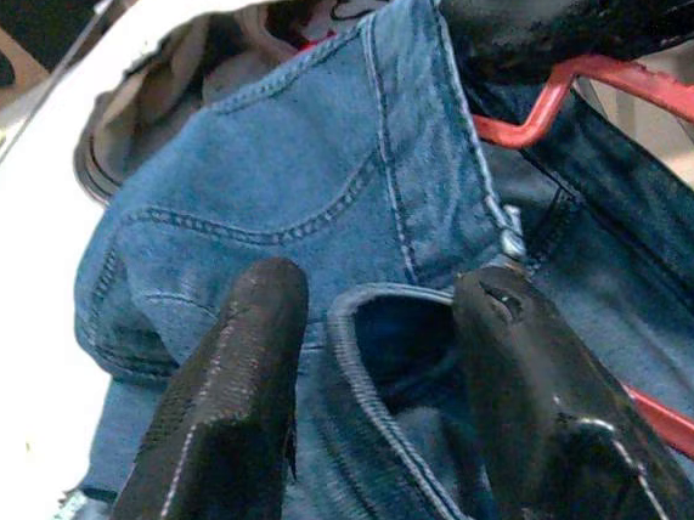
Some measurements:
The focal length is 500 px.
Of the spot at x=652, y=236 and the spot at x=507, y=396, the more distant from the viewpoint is the spot at x=652, y=236.
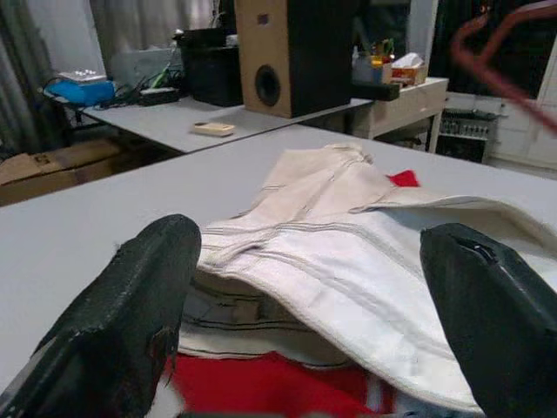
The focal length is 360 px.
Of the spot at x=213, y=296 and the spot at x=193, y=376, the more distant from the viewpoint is the spot at x=213, y=296.
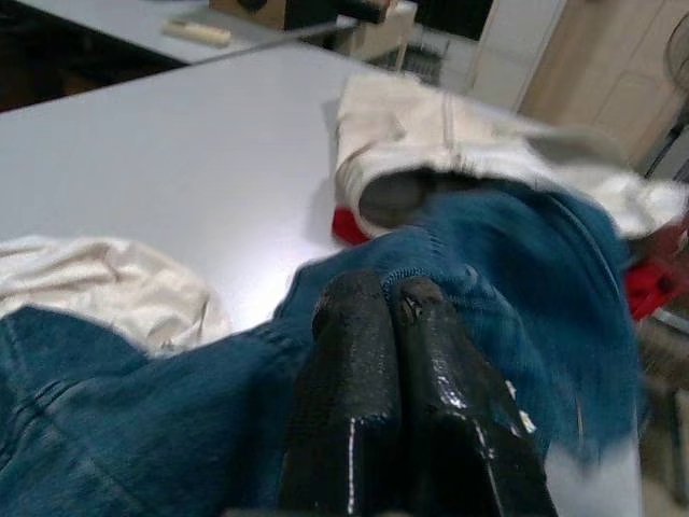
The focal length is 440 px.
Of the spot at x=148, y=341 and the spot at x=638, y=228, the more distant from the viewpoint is the spot at x=638, y=228.
